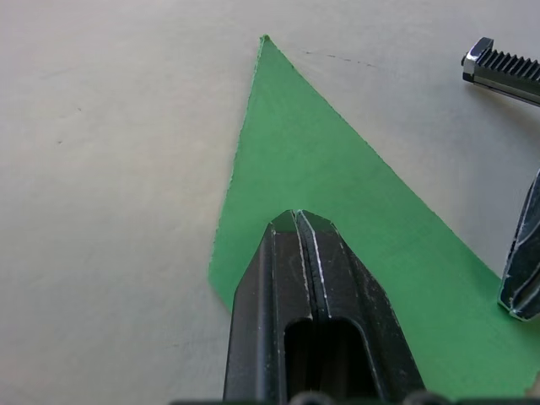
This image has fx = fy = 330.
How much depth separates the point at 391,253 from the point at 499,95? 1.6 inches
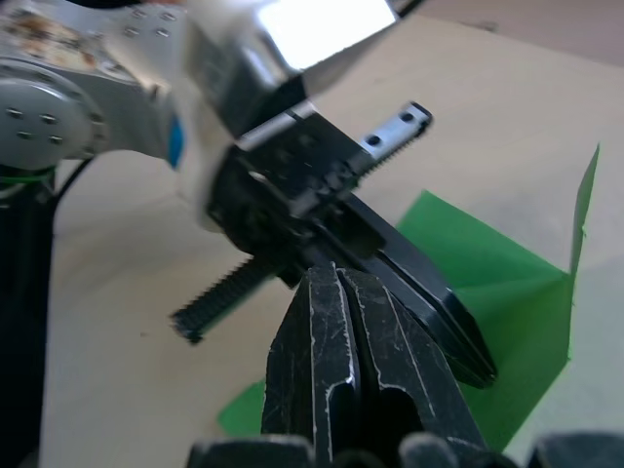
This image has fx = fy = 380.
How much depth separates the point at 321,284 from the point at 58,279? 6.7 inches
